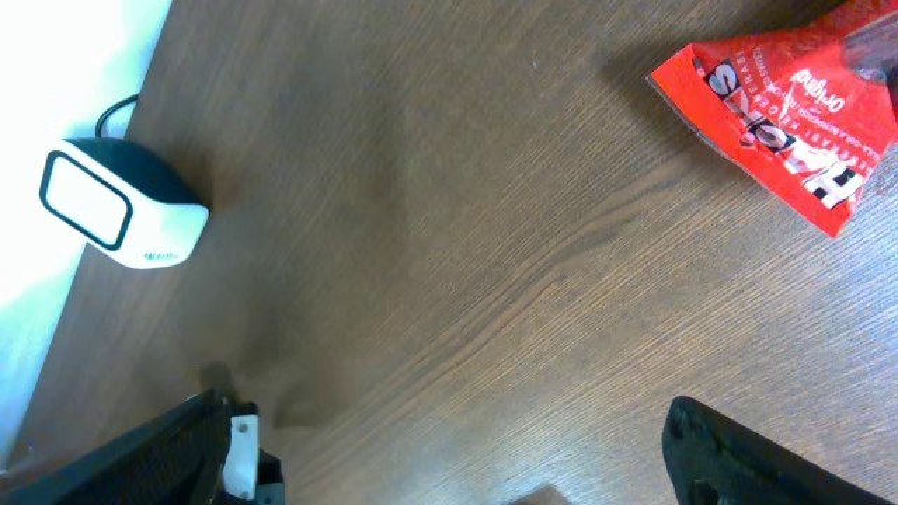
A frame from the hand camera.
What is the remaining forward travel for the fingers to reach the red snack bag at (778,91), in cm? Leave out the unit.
15.0
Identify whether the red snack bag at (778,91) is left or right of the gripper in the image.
right
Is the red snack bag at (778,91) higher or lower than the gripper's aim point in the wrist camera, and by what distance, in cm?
up 5.2
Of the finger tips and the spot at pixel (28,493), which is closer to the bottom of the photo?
the spot at pixel (28,493)
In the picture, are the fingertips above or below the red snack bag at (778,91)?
below
